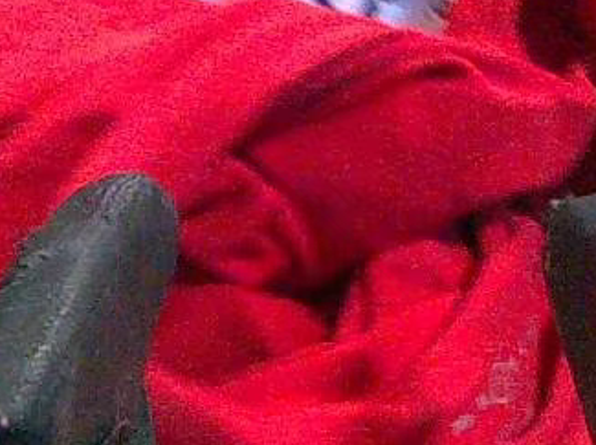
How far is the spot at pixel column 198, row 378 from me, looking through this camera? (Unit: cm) 14.6 centimetres
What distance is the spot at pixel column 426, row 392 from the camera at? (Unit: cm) 14.0 centimetres
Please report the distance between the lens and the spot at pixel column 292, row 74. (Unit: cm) 14.3 centimetres
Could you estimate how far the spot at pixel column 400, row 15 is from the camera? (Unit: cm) 20.7 centimetres
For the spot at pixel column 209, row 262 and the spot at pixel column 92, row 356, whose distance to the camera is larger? The spot at pixel column 209, row 262
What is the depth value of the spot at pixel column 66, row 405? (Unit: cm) 6.3 centimetres
